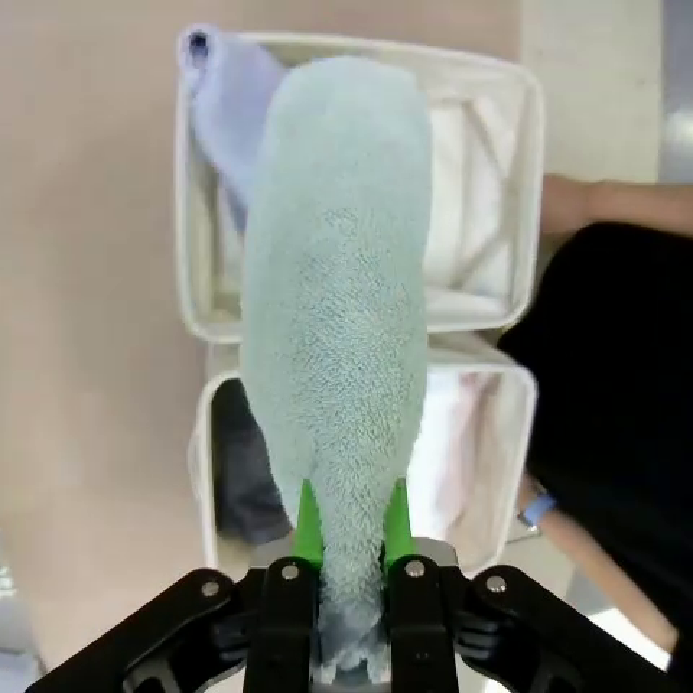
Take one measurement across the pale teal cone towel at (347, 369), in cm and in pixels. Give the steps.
True span ≈ 6.3 cm
Opposite edges: (239, 367), (426, 371)
Apparent span = √((426 - 239)² + (371 - 367)²) = 187 px
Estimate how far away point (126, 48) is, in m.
0.393
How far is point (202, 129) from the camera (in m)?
0.292
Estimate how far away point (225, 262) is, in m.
0.470
